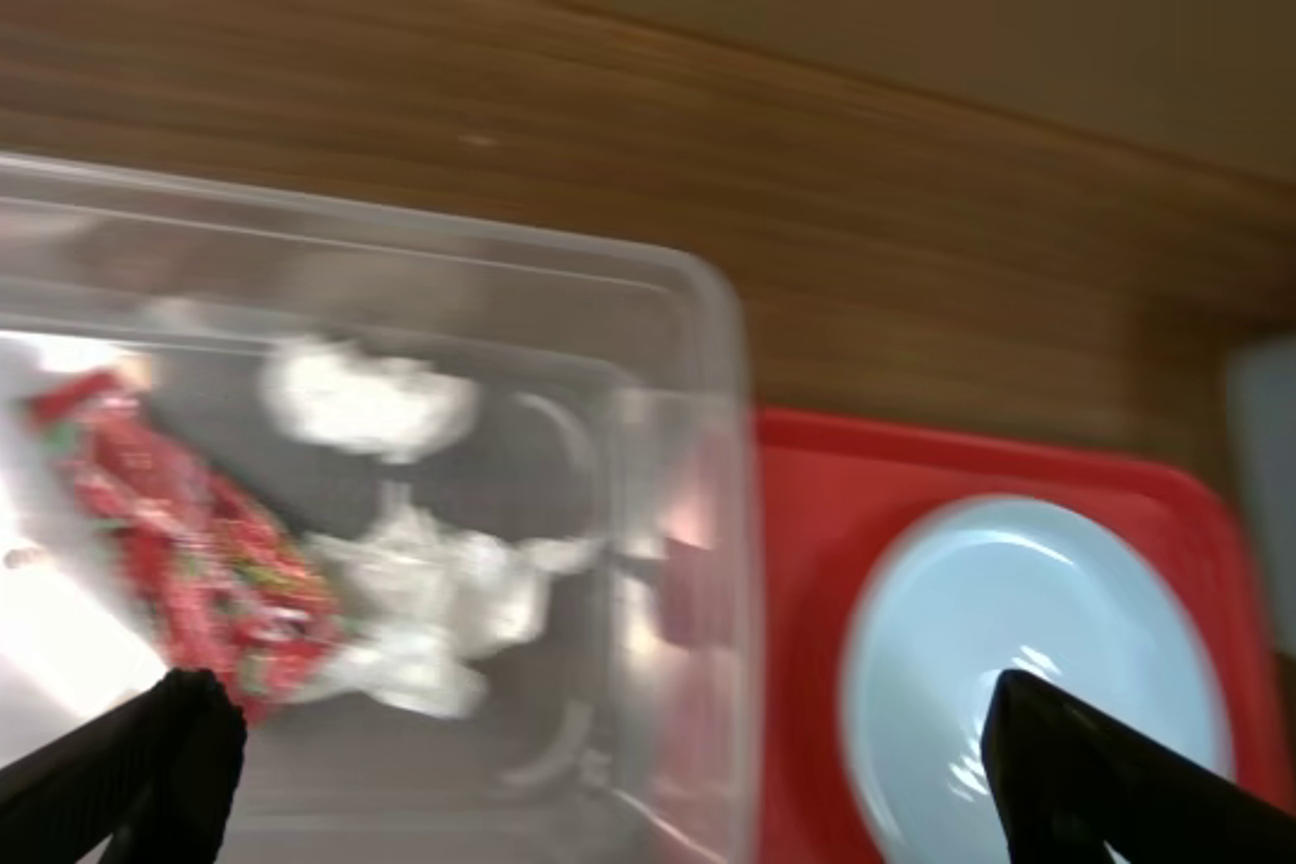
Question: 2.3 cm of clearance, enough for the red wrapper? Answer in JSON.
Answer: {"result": false}

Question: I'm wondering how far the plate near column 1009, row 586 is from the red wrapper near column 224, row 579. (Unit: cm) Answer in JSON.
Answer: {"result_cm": 32.0}

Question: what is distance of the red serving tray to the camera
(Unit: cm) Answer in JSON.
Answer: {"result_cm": 34.6}

